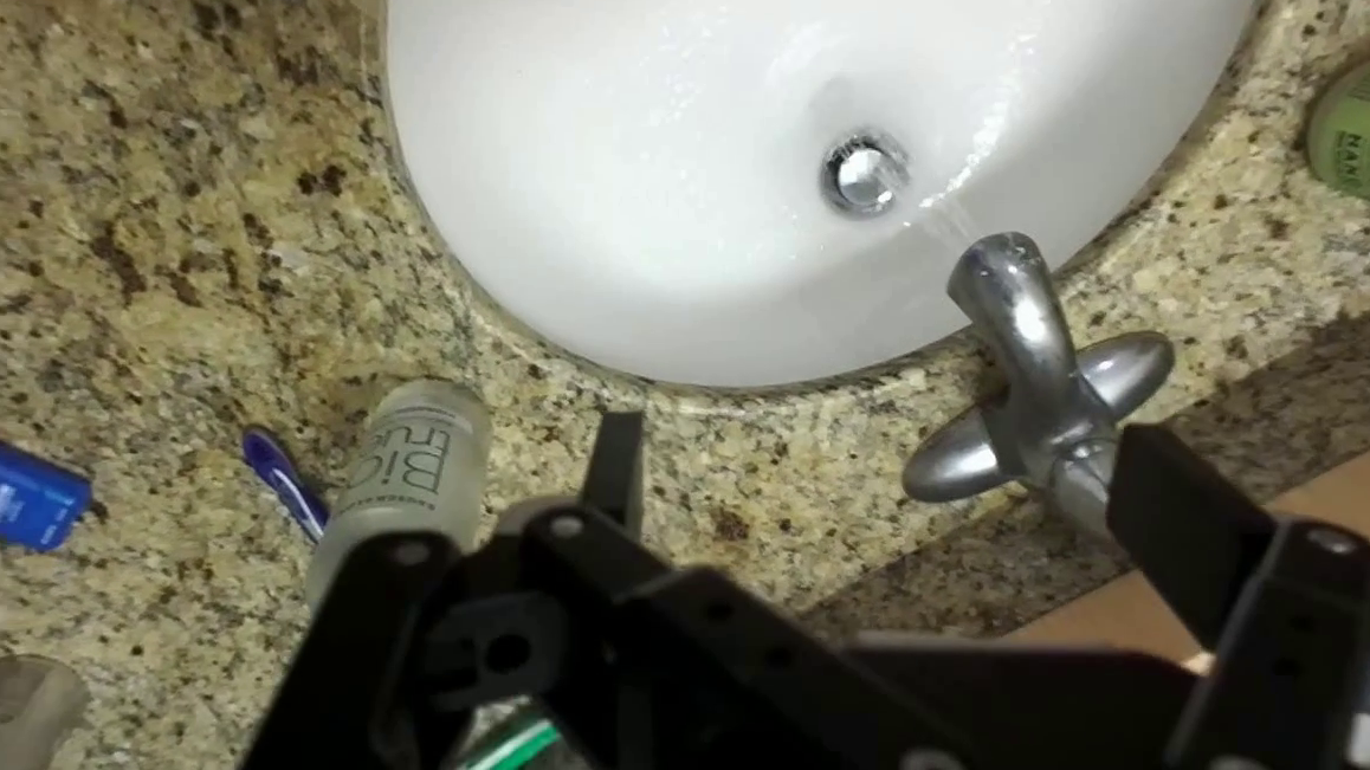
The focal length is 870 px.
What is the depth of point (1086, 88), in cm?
44.7
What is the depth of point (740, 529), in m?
0.486
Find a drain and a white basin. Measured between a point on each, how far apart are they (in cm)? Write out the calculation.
Drain: at (865, 176), depth: about 44.6 cm
White basin: at (561, 155), depth: about 41.4 cm
Difference across the image: about 15.0 cm
Depth difference = 44.6 - 41.4 = 3.2 cm
Straight-line distance = sqrt(difference across the image^2 + depth difference^2) = sqrt(15.0^2 + 3.2^2) = 15.3 cm
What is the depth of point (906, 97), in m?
0.433
